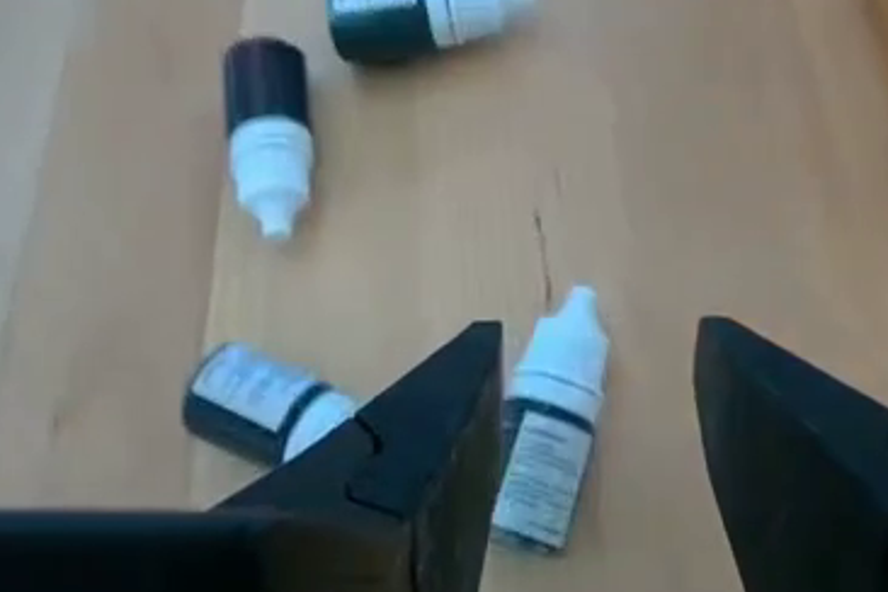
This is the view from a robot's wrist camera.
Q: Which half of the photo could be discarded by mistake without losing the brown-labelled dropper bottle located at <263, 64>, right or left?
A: right
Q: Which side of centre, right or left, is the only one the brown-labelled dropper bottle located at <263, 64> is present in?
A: left
